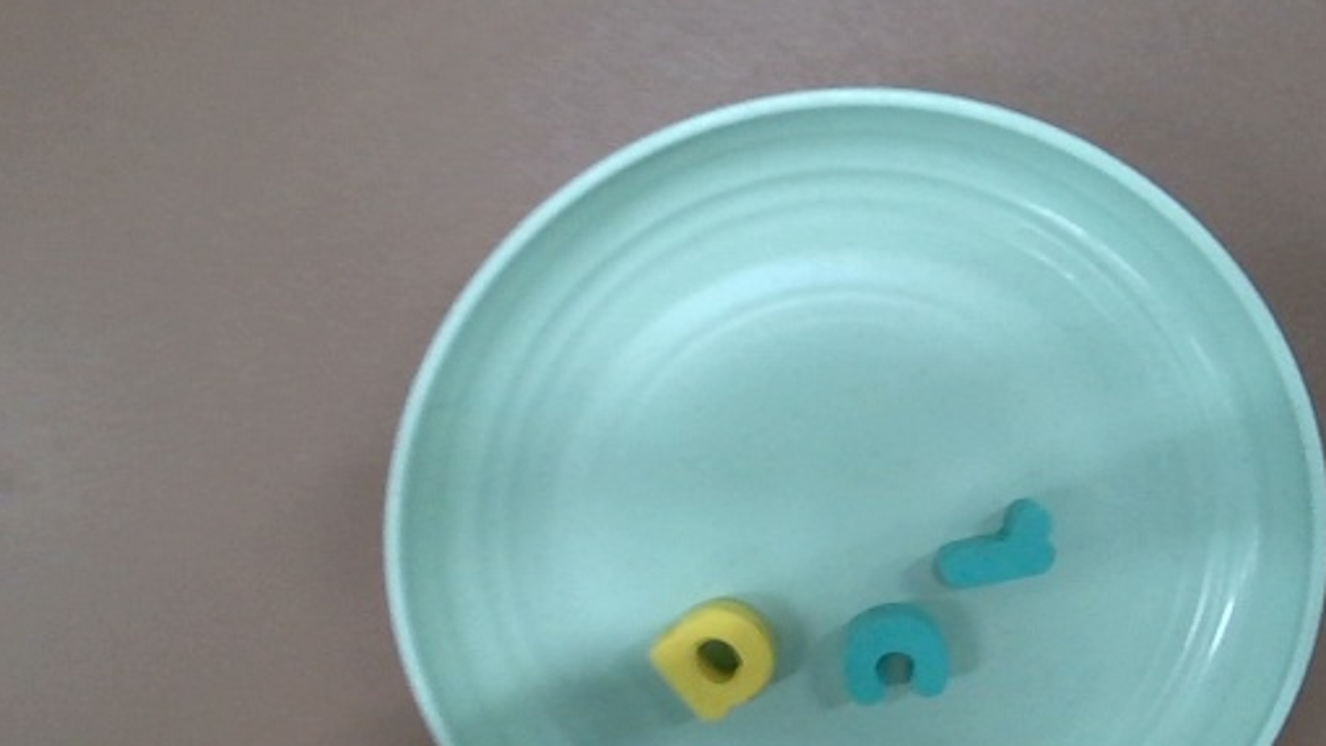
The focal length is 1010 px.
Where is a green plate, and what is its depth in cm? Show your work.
Position in the image: (555, 313)
Endpoints: (414, 689), (1299, 376)
Size in the image = √((1299 - 414)² + (689 - 376)²) = 939 px
Actual size ≈ 19.5 cm
Depth = focal length · actual size / size in the image = 1010 · 19.5 / 939 = 21.0 cm
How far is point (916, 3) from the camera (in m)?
0.211
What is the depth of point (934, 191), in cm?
20.9
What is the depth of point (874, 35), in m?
0.213
